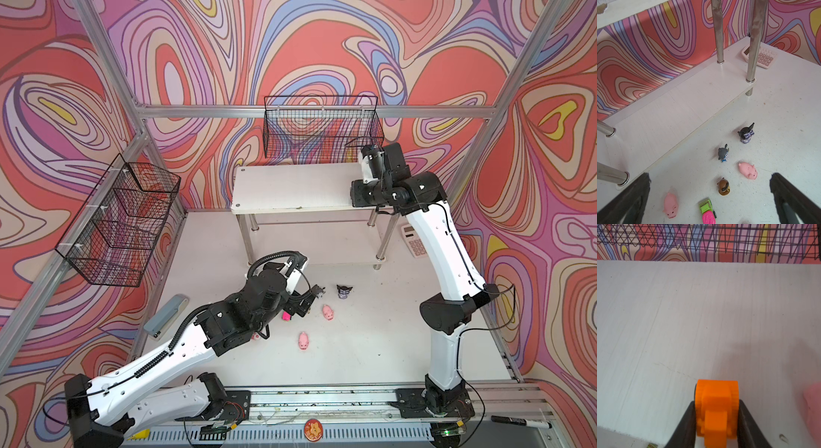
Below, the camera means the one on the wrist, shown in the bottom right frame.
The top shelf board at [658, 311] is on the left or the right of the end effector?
Left.
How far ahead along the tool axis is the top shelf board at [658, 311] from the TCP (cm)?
9.2 cm.
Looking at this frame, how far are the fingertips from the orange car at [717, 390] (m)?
0.026 m.
